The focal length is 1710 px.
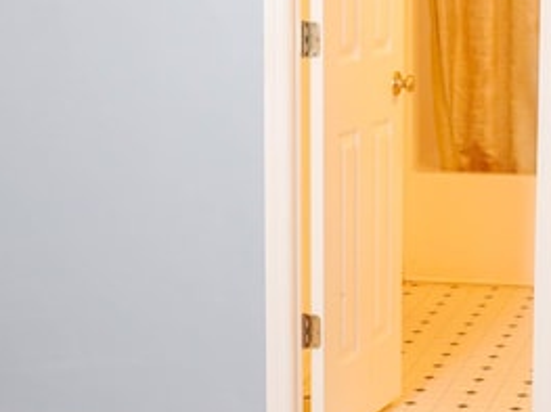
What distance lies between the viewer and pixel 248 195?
4.19 metres

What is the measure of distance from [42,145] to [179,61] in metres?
0.42

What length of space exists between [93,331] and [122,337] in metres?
0.08

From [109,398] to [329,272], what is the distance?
2.10ft

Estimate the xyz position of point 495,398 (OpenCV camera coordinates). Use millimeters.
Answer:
(632, 555, 4905)

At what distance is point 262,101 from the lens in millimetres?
4137

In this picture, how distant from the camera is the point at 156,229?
4.26 metres

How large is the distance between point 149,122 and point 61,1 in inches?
14.5

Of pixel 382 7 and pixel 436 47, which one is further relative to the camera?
pixel 436 47

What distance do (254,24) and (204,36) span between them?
0.43 ft

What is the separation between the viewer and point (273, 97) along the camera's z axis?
13.5 feet

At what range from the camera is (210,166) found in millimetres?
4206

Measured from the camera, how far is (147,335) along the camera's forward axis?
4.31 metres

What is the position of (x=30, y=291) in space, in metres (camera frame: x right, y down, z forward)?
(-0.62, 0.22, 4.37)

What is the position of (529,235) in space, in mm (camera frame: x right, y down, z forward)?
(956, 111, 6427)

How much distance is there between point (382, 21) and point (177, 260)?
0.90 metres

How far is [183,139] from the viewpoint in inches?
166

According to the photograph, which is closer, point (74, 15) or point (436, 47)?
point (74, 15)

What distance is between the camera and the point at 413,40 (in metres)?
6.57

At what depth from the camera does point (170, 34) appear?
13.7 feet
